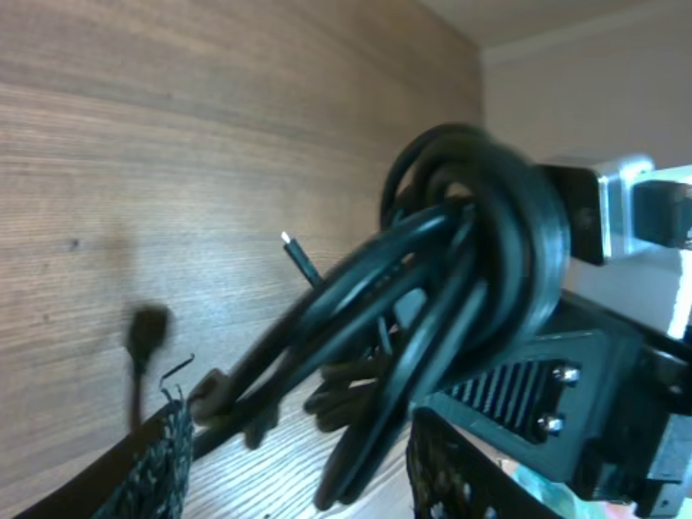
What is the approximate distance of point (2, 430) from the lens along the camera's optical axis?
24.8 cm

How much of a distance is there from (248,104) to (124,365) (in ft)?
0.800

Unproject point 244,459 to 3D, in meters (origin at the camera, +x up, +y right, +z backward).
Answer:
(-0.172, -0.088, -0.396)

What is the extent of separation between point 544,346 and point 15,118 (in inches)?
11.87

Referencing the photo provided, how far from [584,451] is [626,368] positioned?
3.6cm

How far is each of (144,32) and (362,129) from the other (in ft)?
0.937

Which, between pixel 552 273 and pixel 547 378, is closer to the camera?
pixel 552 273

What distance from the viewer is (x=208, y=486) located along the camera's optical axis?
1.194 ft

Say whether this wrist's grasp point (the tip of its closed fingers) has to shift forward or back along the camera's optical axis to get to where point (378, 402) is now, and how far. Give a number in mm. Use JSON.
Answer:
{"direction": "forward", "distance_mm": 37}

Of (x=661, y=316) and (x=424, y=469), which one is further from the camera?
(x=661, y=316)

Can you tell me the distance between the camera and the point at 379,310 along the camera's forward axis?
139 millimetres

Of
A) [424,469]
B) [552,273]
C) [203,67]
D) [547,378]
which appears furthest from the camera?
[203,67]

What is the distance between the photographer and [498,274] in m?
0.130

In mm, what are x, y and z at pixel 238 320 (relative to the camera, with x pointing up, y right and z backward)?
(-52, -93, -395)

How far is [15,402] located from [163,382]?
99 millimetres

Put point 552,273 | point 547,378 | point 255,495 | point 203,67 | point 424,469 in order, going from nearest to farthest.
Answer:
point 424,469
point 552,273
point 547,378
point 203,67
point 255,495

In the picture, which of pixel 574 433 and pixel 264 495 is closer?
pixel 574 433

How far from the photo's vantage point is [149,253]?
327 millimetres

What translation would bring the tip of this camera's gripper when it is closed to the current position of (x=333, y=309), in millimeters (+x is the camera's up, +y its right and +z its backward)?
(20, 5, -42)

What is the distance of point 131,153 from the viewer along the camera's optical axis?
319mm

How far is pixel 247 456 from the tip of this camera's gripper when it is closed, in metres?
0.343

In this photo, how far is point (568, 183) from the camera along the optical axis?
0.647 ft

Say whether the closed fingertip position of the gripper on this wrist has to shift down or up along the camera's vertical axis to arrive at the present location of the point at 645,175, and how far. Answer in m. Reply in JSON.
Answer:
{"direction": "up", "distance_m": 0.065}

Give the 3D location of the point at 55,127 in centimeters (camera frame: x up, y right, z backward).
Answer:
(8.3, -18.1, -27.6)

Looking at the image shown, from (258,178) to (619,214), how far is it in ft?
0.991

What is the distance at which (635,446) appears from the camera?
178 mm

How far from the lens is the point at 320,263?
0.489 meters
